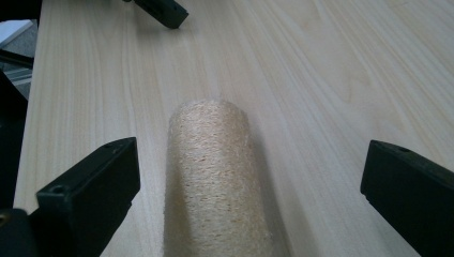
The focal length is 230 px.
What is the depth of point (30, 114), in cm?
18.1
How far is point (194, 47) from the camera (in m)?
0.199
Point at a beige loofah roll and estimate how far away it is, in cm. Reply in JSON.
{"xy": [214, 227], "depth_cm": 8.9}
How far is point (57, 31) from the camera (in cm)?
22.4
